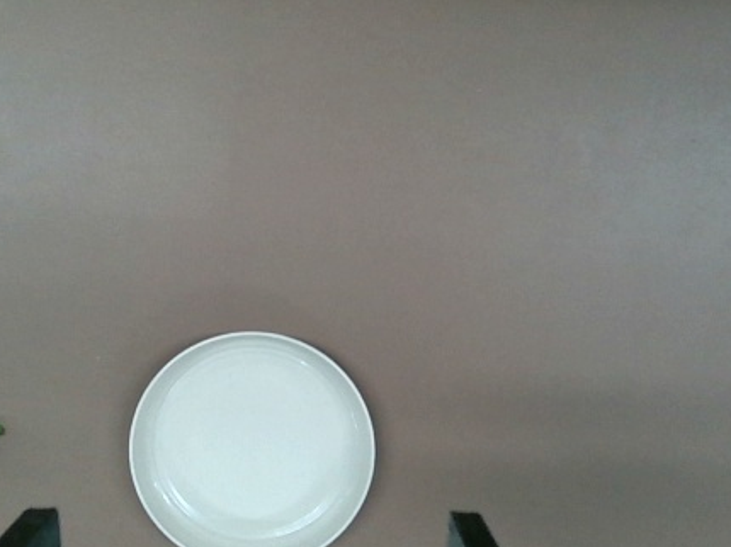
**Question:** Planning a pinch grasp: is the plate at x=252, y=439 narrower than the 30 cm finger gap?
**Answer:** yes

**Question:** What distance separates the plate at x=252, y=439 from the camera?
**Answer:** 21.6 in

